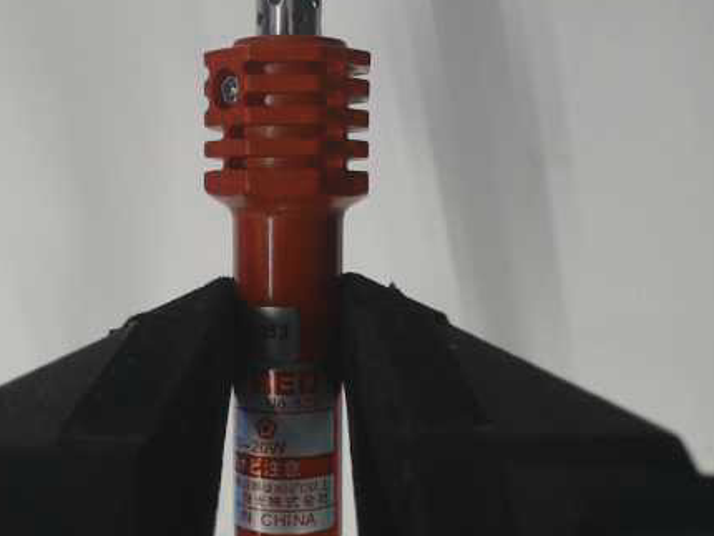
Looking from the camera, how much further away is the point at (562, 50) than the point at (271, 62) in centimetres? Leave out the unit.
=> 6.7
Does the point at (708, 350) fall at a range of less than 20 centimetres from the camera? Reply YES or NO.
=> NO
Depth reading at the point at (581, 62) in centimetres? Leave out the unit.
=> 21.9
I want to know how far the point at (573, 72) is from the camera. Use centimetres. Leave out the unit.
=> 21.9
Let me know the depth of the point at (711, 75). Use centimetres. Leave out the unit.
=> 22.2
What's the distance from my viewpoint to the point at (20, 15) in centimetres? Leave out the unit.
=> 20.5
